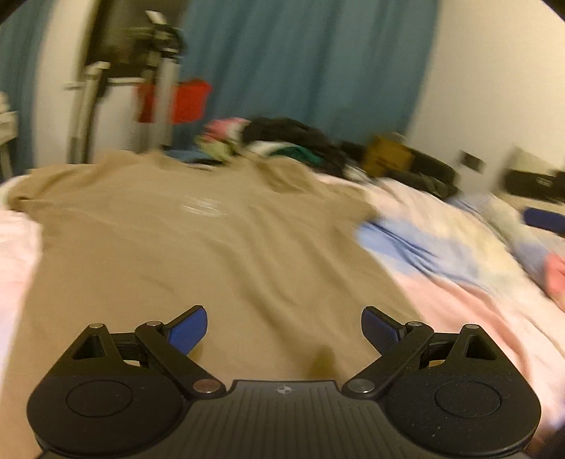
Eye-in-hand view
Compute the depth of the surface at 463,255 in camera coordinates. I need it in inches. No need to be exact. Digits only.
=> 20
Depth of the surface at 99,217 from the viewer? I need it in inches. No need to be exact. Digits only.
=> 11
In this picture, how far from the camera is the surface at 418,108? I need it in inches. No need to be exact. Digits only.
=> 67
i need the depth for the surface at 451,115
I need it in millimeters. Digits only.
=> 1455
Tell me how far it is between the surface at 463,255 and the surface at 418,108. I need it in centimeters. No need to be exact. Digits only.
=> 177
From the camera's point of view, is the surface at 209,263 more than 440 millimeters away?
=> Nope
